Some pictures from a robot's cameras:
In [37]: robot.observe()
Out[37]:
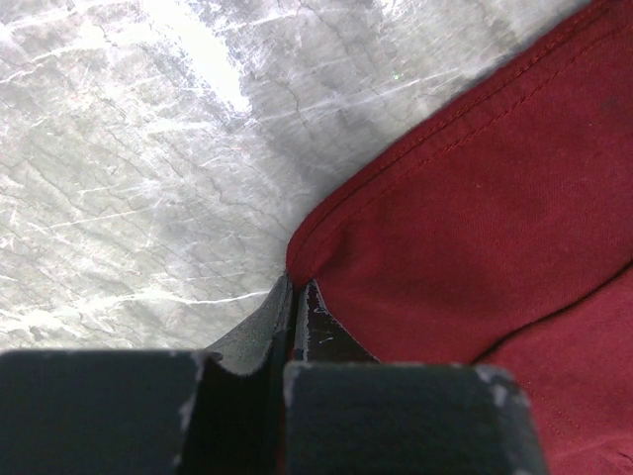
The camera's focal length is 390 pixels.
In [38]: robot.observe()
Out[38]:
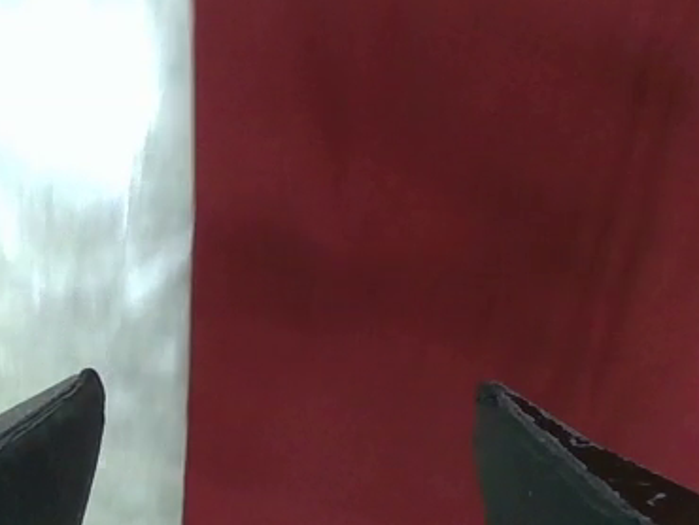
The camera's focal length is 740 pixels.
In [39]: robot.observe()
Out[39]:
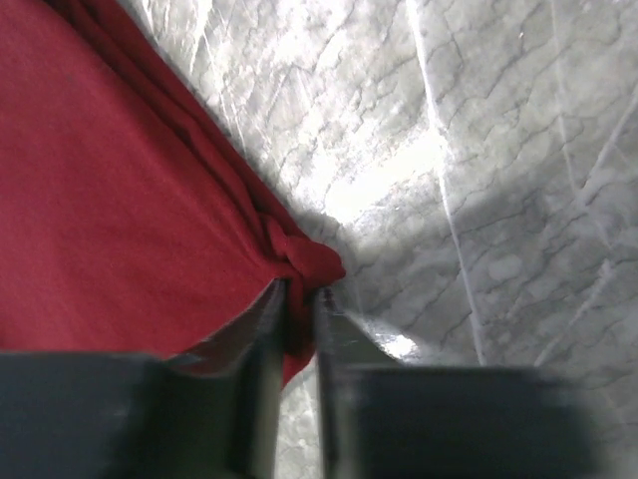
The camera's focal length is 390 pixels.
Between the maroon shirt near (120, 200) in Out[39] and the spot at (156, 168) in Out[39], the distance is 3.3 cm.
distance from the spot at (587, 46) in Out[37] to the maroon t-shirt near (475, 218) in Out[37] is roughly 5.7 cm
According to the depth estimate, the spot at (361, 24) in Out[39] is 12.4 cm from the camera.
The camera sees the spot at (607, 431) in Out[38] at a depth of 24.2 cm.
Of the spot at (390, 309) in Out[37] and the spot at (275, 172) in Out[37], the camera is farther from the spot at (390, 309) in Out[37].
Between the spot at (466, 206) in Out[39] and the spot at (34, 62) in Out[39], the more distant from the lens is the spot at (34, 62) in Out[39].
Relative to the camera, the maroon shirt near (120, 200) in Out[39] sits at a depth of 17.0 cm.
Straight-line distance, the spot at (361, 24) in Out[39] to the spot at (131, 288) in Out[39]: 14.5 cm.
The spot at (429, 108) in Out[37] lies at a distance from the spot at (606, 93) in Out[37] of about 5.0 cm.
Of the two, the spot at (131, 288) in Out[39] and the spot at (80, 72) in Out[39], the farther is the spot at (131, 288) in Out[39].
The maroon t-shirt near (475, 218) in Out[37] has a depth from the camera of 13.2 cm.
